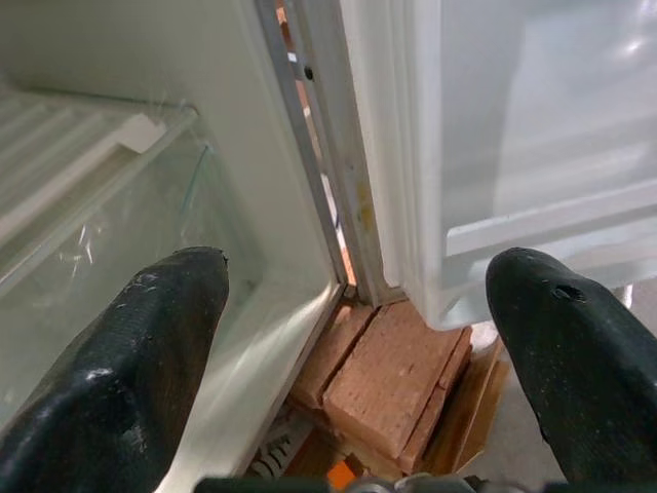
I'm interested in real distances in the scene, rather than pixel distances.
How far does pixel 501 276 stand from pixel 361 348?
39.1 centimetres

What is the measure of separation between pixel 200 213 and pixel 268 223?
6.9cm

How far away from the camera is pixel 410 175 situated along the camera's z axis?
0.26 meters

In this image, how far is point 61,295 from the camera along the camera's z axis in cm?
29.0

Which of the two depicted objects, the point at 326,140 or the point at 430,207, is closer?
the point at 430,207

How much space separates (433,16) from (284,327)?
0.34 metres

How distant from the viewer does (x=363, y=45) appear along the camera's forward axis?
239 millimetres

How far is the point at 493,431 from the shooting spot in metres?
0.57

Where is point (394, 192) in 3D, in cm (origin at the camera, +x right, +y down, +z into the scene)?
(4.7, -3.9, 31.2)

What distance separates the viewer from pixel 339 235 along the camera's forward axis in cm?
42.3

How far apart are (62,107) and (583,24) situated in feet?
1.24

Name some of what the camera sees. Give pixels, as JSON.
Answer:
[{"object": "clear crisper drawer", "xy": [123, 267]}]

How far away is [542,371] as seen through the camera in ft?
0.27

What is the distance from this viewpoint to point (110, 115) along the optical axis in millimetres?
293

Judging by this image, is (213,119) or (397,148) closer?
(397,148)

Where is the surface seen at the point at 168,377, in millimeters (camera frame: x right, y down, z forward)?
(-27, 22, 69)

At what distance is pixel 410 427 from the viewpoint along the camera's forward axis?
0.43 meters

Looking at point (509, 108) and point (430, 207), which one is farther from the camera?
point (509, 108)
